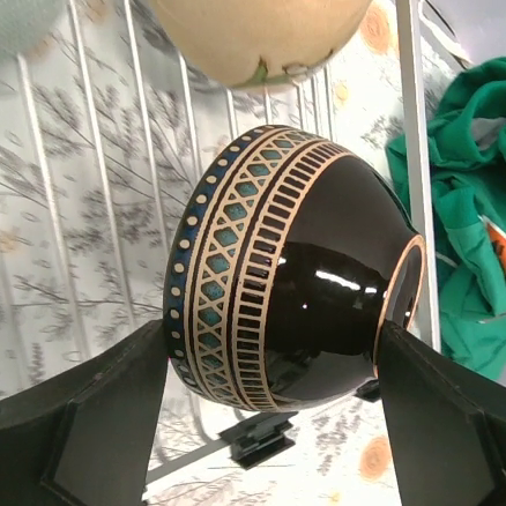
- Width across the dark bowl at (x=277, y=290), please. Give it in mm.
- 69 mm or so.
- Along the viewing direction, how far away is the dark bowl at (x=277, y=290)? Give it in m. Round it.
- The camera is 0.13 m from the dark bowl at (x=277, y=290).
